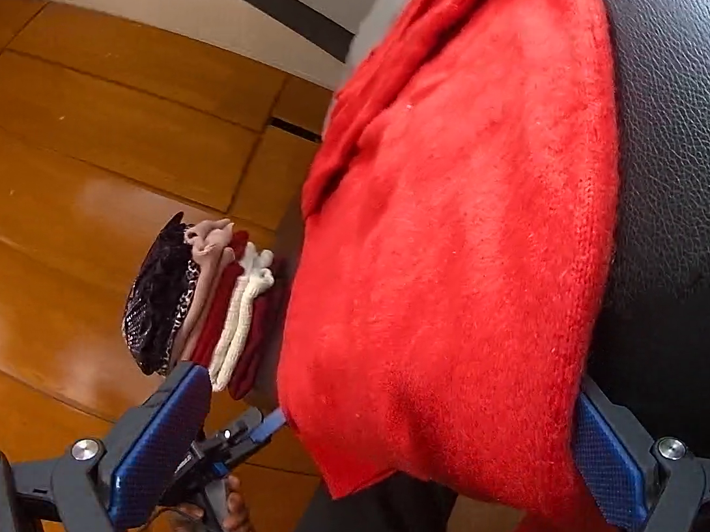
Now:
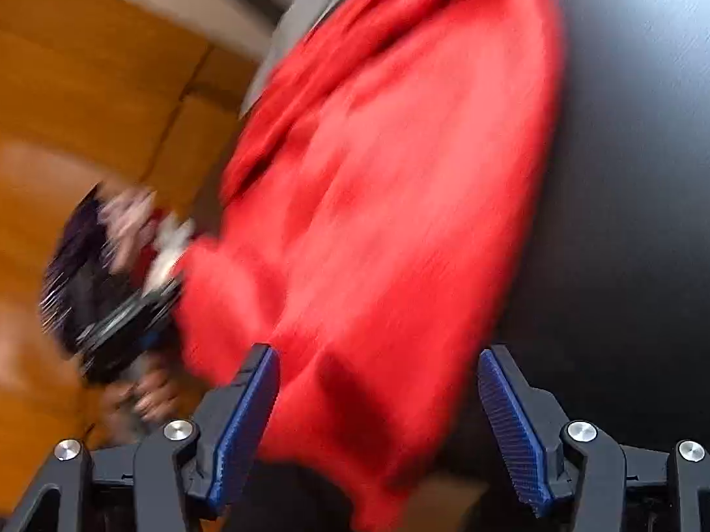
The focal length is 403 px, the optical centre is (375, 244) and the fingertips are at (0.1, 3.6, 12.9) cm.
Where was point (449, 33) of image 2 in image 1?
[493, 22]
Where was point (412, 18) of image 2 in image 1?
[458, 13]
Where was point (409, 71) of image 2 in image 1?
[462, 62]
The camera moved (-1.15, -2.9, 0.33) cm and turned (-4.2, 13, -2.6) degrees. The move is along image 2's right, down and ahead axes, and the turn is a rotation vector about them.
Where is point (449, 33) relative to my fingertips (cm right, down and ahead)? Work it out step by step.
In image 1: (493, 22)
Lens distortion: too large to triangulate
Estimated depth ~ 19.8 cm
Right of the camera ~ 4.1 cm
Down from the camera ~ -11.7 cm
From the fingertips = (right, down, depth) - fingertips = (4.1, -11.7, 19.8) - (0.1, 3.6, 12.9) = (4.0, -15.3, 6.9) cm
If I closed now, would that point be between the fingertips? no
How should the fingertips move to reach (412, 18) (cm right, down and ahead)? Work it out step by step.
In image 1: (458, 13)
Lens distortion: too large to triangulate
Estimated depth ~ 22.2 cm
Right of the camera ~ 2.3 cm
Down from the camera ~ -14.1 cm
From the fingertips = (right, down, depth) - fingertips = (2.3, -14.1, 22.2) - (0.1, 3.6, 12.9) = (2.2, -17.7, 9.3) cm
If I closed now, would that point be between the fingertips? no
